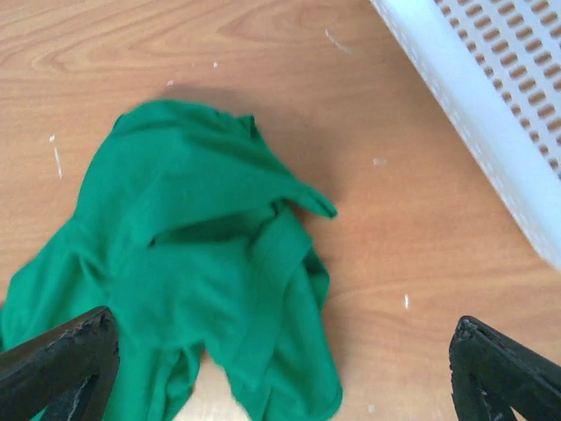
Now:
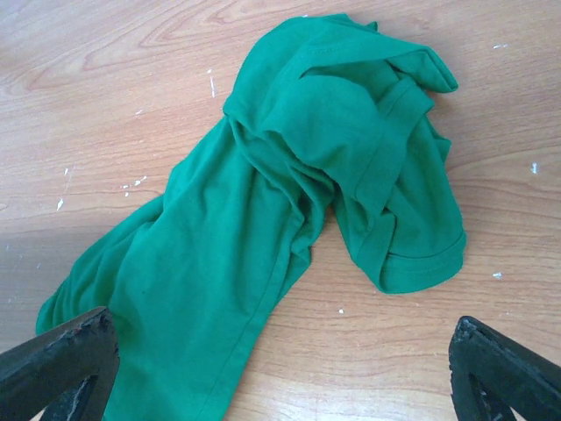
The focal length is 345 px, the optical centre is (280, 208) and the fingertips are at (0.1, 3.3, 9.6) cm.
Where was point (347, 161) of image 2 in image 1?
[216, 348]
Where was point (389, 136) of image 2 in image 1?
[262, 306]
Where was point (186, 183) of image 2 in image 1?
[29, 314]
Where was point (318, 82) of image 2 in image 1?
[173, 258]
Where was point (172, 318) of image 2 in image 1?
out of view
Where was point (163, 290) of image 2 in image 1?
out of view
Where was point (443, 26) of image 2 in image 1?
[324, 127]
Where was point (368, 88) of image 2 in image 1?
[238, 233]
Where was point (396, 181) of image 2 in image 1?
[271, 353]
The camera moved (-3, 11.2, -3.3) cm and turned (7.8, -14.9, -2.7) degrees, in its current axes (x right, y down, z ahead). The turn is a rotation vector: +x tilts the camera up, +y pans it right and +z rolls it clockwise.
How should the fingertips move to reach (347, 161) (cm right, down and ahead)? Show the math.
In image 1: (216, 348)
Lens distortion: small
Without the rotation = (216, 348) rotated by (-7.8, 14.9, 2.7) degrees = (297, 402)
Disparity in y = 402 - 161 = 241 px
Pixels from centre = 402 - 208 = 194 px
Depth = (focal length * move down - pixels from centre * move ahead) / disparity = (345 * 11.2 - 194 * (-3.3)) / 241 = (3864 - (-640.2)) / 241 = 4504.2 / 241 = 18.7 cm
Right of the camera = (x - centre x) * depth / focal length = (347 - 280) * 18.7 / 345 = 3.6 cm
Down from the camera = (y - centre y) * depth / focal length = (161 - 208) * 18.7 / 345 = -2.5 cm
Offset = (right, down, depth) - fingertips = (3.6, -2.5, 18.7) - (0.1, 3.3, 9.6) = (3.5, -5.8, 9.1) cm
Between the fingers? no
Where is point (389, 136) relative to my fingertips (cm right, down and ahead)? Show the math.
In image 1: (262, 306)
Lens distortion: small
Without the rotation = (262, 306) rotated by (-7.8, 14.9, 2.7) degrees = (348, 363)
Disparity in y = 363 - 136 = 227 px
Pixels from centre = 363 - 208 = 155 px
Depth = (focal length * move down - pixels from centre * move ahead) / disparity = (345 * 11.2 - 155 * (-3.3)) / 227 = (3864 - (-511.5)) / 227 = 4375.5 / 227 = 19.3 cm
Right of the camera = (x - centre x) * depth / focal length = (389 - 280) * 19.3 / 345 = 6.1 cm
Down from the camera = (y - centre y) * depth / focal length = (136 - 208) * 19.3 / 345 = -4.0 cm
Offset = (right, down, depth) - fingertips = (6.1, -4.0, 19.3) - (0.1, 3.3, 9.6) = (6.0, -7.3, 9.7) cm
Between the fingers? no
